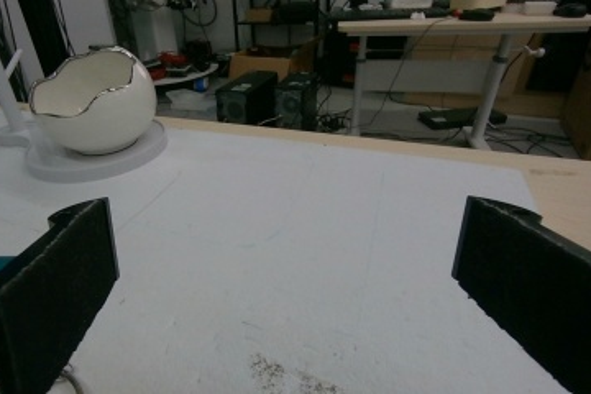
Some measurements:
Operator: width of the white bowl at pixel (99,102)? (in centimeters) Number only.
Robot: 12.4
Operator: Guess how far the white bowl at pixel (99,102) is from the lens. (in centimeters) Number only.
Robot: 35.2
